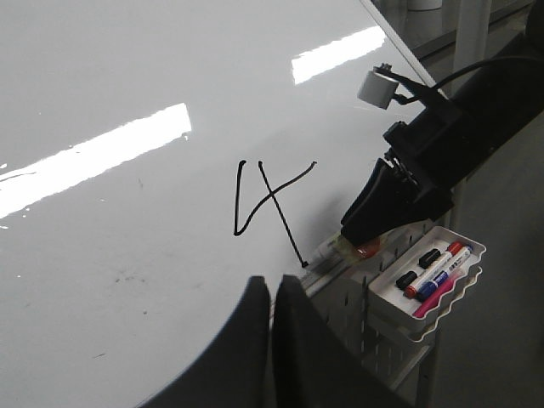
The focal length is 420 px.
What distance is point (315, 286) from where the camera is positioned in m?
0.403

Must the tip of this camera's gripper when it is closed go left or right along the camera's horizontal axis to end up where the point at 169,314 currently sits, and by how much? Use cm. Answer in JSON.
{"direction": "left", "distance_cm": 8.3}

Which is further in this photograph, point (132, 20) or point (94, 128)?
point (132, 20)

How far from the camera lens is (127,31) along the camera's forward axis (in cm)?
43.6

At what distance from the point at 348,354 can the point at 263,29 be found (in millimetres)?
504

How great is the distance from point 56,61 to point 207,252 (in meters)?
0.225

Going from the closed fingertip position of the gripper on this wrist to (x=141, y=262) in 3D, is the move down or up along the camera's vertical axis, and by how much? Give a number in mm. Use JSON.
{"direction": "down", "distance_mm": 29}

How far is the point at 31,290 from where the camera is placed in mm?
311

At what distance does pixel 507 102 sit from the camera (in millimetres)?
312

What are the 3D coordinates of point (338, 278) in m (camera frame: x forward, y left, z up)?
(0.422, -0.067, -0.092)

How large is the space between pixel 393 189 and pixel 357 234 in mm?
52

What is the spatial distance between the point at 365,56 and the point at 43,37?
1.300 ft

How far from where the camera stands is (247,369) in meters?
0.070

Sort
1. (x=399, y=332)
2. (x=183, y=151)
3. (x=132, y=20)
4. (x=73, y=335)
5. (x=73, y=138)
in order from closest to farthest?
(x=73, y=335), (x=73, y=138), (x=183, y=151), (x=132, y=20), (x=399, y=332)

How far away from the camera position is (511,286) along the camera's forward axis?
1.410 metres

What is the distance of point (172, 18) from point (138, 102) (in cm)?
12.2

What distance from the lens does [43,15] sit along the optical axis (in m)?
0.404

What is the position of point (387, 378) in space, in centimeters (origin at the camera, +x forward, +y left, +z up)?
(75.0, -20.3, -34.0)

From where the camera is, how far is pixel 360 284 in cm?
57.2

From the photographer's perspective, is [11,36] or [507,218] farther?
[507,218]

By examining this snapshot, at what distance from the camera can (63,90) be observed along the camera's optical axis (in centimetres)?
38.3

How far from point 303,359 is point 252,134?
38.9 cm

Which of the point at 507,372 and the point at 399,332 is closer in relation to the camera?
the point at 399,332

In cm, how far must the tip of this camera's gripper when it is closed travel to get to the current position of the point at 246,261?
27.5

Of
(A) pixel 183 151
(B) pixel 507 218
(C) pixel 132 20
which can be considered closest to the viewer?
(A) pixel 183 151

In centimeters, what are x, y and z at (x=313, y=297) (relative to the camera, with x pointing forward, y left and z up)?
(40.1, -3.9, -10.6)

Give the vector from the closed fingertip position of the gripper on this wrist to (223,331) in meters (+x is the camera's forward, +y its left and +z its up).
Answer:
(-0.033, 0.009, 0.005)
